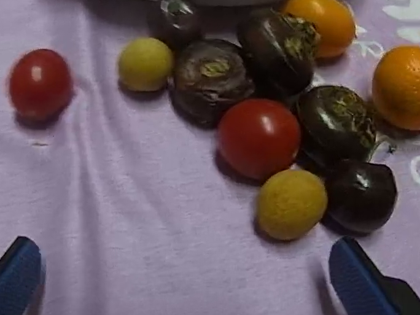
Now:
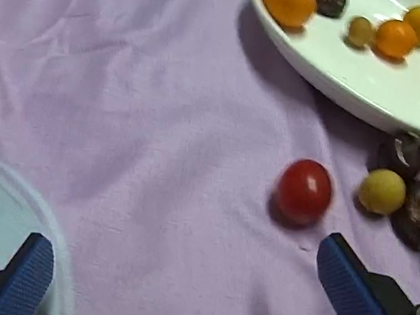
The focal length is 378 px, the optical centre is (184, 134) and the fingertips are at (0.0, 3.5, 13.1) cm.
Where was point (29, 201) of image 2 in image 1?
out of view
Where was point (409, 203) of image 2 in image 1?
[181, 70]
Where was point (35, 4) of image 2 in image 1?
out of view
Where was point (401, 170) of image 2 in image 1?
[168, 34]
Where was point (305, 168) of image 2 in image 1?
[32, 58]
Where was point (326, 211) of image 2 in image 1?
[70, 100]
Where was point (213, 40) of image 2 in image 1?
out of view
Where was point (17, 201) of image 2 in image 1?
out of view
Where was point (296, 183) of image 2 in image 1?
[21, 76]
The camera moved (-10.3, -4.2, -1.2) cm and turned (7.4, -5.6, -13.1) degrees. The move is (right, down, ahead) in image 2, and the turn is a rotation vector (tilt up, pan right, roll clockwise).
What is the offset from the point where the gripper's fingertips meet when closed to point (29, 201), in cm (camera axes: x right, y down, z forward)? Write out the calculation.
Match in image 1: out of view, so can't triangulate
Depth: about 15.9 cm
Right of the camera: about -7.0 cm
Down from the camera: about 3.1 cm
Offset = (right, down, depth) - fingertips = (-7.0, 3.1, 15.9) - (0.0, 3.5, 13.1) = (-7.0, -0.4, 2.8) cm
Between the fingers? no
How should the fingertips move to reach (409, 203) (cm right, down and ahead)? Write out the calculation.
Match in image 1: (181, 70)
Lens distortion: too large to triangulate
Depth: about 17.4 cm
Right of the camera: about 12.0 cm
Down from the camera: about 3.7 cm
Offset = (right, down, depth) - fingertips = (12.0, 3.7, 17.4) - (0.0, 3.5, 13.1) = (12.0, 0.2, 4.3) cm
Between the fingers? no
